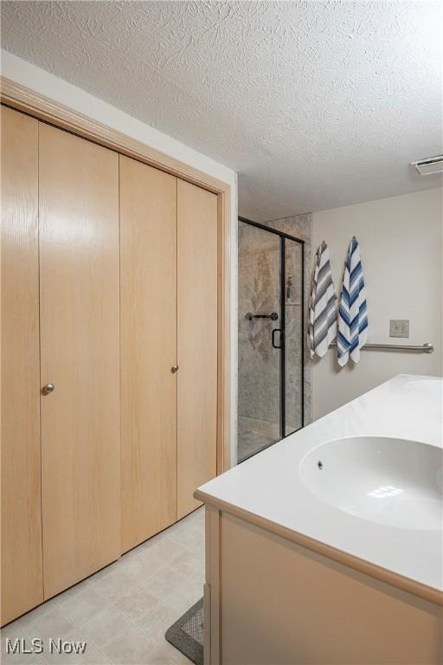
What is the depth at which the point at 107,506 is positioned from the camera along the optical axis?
5.45 feet

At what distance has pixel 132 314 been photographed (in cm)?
175

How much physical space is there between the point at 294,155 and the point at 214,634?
7.25 feet

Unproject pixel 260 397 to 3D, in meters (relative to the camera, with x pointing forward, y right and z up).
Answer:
(3.14, 0.34, -0.57)

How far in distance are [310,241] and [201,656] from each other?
3.02 m

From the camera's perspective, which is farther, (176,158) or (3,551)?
(176,158)

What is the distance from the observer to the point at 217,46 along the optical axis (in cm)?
124

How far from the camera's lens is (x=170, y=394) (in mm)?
1970

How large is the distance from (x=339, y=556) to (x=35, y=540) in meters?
1.30

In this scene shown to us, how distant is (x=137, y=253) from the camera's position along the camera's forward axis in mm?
1759

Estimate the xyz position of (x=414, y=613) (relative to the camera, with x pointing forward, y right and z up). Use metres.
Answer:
(0.55, 0.30, -0.43)

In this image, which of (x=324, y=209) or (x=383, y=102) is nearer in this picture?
(x=383, y=102)

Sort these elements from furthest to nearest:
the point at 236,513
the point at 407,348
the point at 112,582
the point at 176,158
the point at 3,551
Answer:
the point at 407,348 → the point at 176,158 → the point at 112,582 → the point at 3,551 → the point at 236,513

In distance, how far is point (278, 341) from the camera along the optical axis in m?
3.16

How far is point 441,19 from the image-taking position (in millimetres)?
1142

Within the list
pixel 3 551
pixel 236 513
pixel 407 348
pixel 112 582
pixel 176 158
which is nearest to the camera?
pixel 236 513

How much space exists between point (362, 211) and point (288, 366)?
1525 mm

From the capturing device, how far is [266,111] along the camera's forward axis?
1647 millimetres

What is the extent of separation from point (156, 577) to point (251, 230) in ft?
7.85

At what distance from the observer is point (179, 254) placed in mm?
1993

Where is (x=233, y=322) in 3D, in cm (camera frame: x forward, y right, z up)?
(234, 8, 7)

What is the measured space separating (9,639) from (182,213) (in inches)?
78.6

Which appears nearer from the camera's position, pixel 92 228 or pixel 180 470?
pixel 92 228
